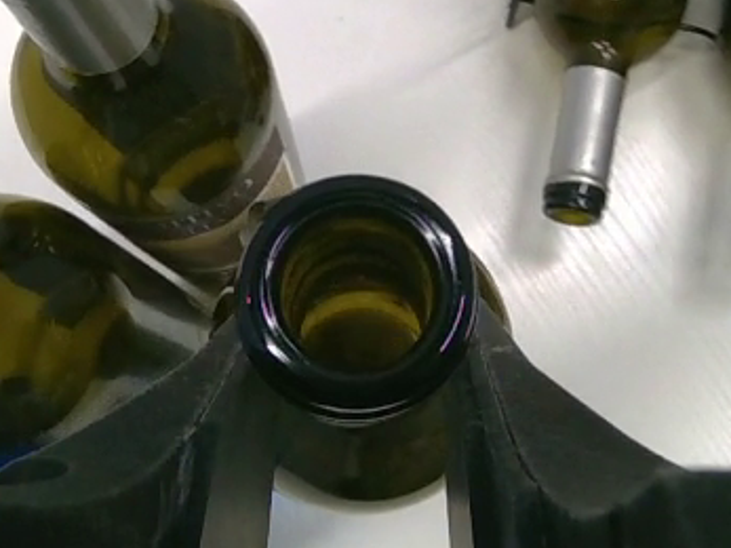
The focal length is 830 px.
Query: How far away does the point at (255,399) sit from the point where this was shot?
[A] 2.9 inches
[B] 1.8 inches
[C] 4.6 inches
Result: [C] 4.6 inches
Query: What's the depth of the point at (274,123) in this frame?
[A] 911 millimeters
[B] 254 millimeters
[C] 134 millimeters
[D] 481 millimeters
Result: [B] 254 millimeters
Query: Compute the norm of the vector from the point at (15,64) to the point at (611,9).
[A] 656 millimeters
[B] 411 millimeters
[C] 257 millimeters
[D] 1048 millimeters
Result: [C] 257 millimeters
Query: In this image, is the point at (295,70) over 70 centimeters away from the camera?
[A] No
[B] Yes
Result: [A] No
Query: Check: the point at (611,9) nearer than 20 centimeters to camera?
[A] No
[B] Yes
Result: [A] No
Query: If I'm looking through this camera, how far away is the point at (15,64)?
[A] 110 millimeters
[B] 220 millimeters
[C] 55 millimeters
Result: [B] 220 millimeters
